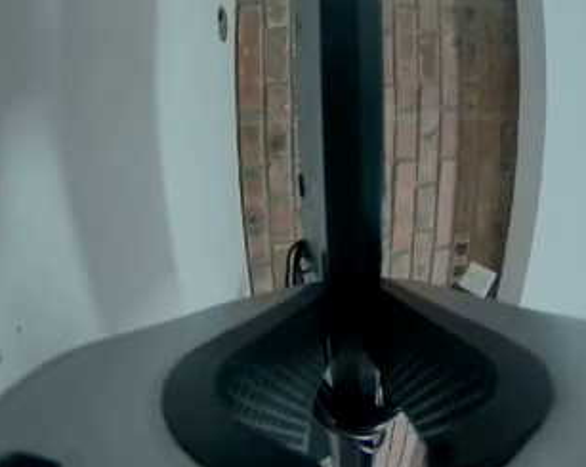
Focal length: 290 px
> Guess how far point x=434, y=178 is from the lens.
Looks like 68.8 cm.
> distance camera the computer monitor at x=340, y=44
I'd estimate 6.4 cm.
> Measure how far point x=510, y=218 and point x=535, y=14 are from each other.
Somewhere around 54.8 cm.
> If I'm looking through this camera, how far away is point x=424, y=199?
Looks like 71.1 cm.
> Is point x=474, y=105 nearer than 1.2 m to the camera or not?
yep
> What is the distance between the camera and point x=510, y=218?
Looks like 66.8 cm.
